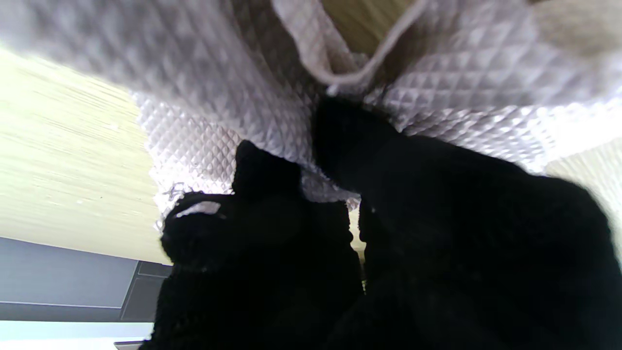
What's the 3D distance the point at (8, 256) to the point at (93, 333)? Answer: 0.179 meters.
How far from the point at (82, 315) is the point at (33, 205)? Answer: 0.362 meters.
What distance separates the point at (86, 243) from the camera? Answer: 0.321 meters.
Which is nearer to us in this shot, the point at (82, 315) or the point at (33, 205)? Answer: The point at (33, 205).
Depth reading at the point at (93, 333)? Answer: 0.440 meters.
